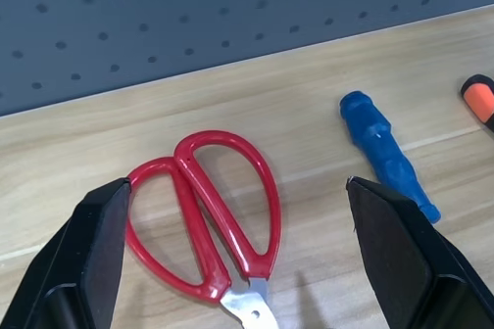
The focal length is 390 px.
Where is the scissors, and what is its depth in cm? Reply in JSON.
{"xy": [247, 306], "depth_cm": 18.9}
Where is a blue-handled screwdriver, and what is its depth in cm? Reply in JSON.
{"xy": [370, 126], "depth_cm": 23.2}
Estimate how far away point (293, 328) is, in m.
0.19
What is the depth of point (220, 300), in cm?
19.2
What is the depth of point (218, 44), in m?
0.26
